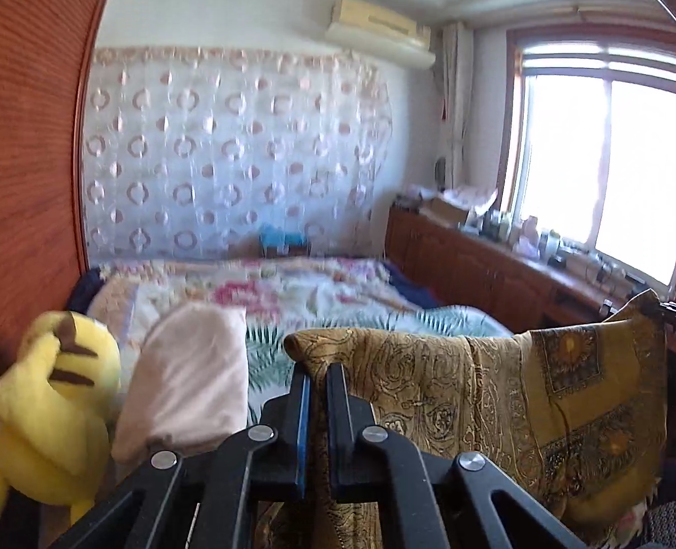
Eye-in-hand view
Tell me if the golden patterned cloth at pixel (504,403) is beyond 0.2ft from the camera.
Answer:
Yes.
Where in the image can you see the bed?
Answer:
(327,286)
